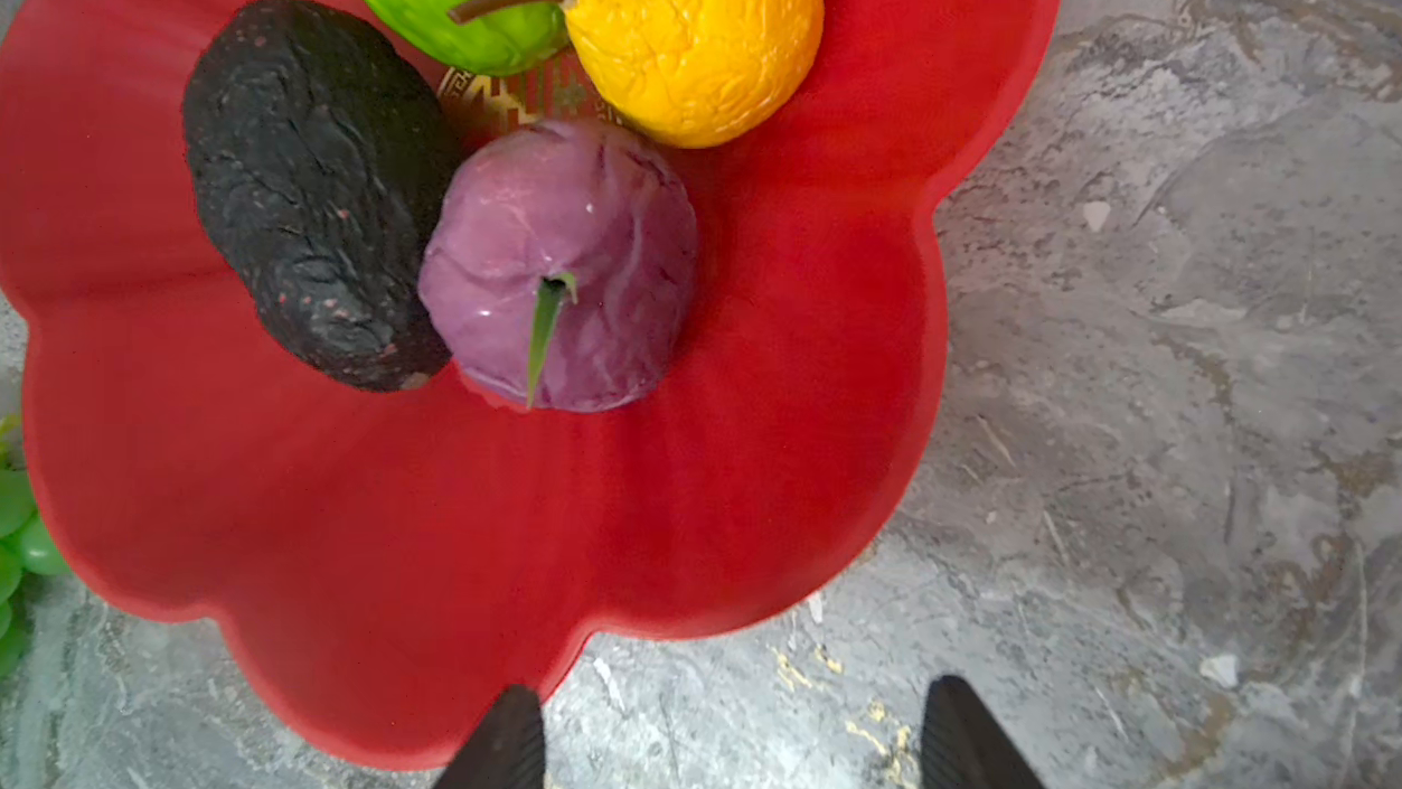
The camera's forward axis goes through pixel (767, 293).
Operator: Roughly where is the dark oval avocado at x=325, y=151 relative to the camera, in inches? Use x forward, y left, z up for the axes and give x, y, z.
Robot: (6.2, 3.3, 1.1)
